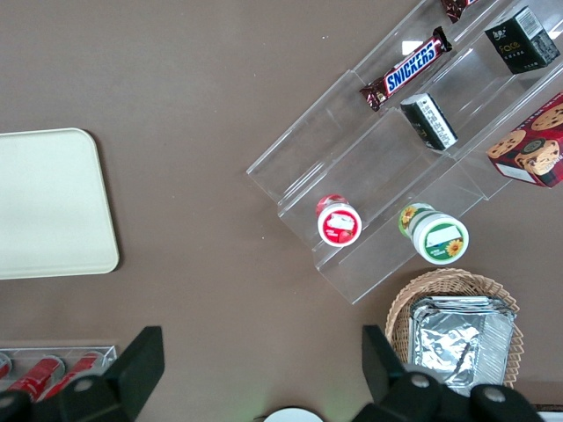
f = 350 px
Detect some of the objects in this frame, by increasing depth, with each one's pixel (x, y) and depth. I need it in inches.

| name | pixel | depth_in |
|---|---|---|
| green white container | [439, 237] | 14.1 |
| red white container | [339, 223] | 15.2 |
| chocolate candy bar | [421, 111] | 16.2 |
| chocolate candy bar | [381, 89] | 18.9 |
| clear plastic tray | [377, 162] | 22.5 |
| round wicker basket | [445, 281] | 24.0 |

